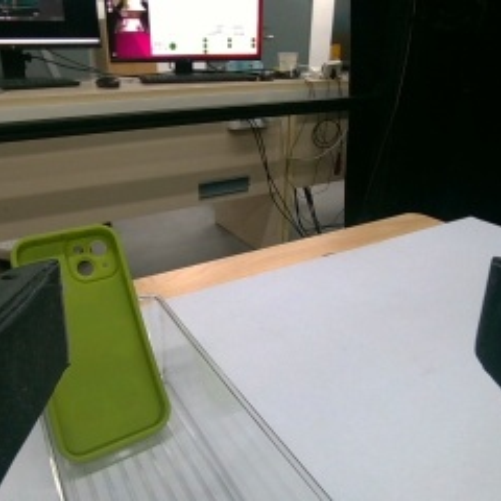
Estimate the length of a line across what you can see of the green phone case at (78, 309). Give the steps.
Physical size ≈ 15.4 cm
Edge pixels: (55, 233), (120, 449)
Size in pixels = √((120 - 55)² + (449 - 233)²) = 226 px
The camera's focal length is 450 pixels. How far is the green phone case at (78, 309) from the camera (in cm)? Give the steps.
Distance = focal length × physical size / size in pixels = 450 × 15.4 / 226 = 30.7 cm
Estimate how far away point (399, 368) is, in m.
0.376
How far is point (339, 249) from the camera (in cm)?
64.4
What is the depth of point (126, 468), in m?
0.287
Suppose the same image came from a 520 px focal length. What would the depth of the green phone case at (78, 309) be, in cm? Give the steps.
Distance = focal length × physical size / size in pixels = 520 × 15.4 / 226 = 35.4 cm
